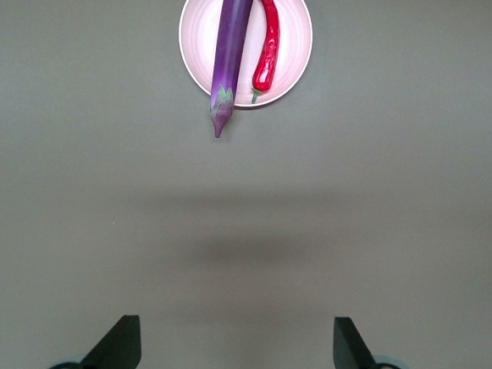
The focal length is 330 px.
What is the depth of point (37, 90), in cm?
51.1
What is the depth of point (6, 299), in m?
0.582
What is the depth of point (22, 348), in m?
0.602
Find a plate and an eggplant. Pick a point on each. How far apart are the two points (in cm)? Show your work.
Plate: at (199, 22), depth ≈ 49.1 cm
Eggplant: at (223, 89), depth ≈ 46.2 cm
Difference across the image ≈ 11.8 cm
Depth difference = 49.1 - 46.2 = 2.9 cm
Total distance = sqrt(difference across the image^2 + depth difference^2) = sqrt(11.8^2 + 2.9^2) = 12.2 cm
